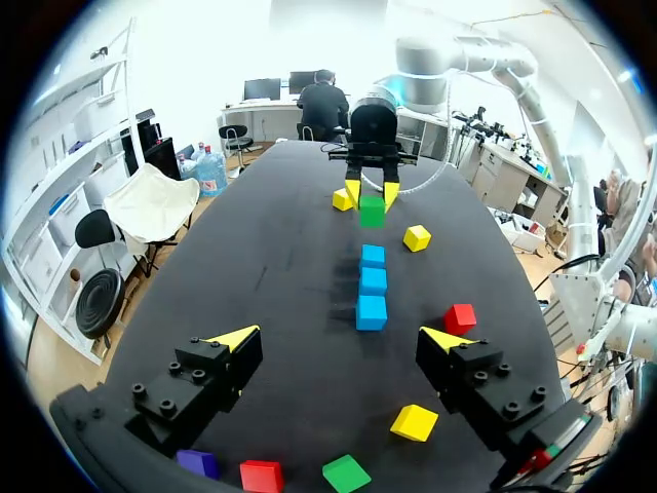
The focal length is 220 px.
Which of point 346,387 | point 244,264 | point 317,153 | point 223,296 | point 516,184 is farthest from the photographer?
point 516,184

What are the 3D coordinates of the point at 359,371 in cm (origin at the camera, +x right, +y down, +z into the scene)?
(2.3, 12.8, 20.5)

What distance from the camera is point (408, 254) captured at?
0.340m

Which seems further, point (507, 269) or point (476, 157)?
point (476, 157)

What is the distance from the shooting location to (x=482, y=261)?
0.344 m

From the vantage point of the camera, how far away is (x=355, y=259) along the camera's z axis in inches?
12.72

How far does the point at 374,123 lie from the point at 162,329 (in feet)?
1.319

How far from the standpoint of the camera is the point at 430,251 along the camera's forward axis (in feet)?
1.154

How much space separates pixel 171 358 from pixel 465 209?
64.8cm

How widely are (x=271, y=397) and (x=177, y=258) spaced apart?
0.875ft

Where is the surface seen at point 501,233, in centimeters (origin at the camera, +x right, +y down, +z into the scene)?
(40.1, -4.3, 42.2)

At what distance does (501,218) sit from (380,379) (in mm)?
2102

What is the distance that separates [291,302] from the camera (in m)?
0.260

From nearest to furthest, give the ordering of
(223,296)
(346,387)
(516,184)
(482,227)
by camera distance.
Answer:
1. (346,387)
2. (223,296)
3. (482,227)
4. (516,184)

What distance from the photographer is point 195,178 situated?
5.182ft

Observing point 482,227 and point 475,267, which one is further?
point 482,227

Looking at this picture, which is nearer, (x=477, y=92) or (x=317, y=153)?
(x=317, y=153)

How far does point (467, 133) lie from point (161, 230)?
290.6 cm

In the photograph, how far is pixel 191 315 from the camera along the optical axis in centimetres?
22.3

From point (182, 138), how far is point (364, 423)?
2.579 m

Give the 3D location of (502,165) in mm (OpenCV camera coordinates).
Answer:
(1444, -752, 1389)

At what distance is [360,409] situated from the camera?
0.570ft

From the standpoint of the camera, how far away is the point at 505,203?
1621 mm
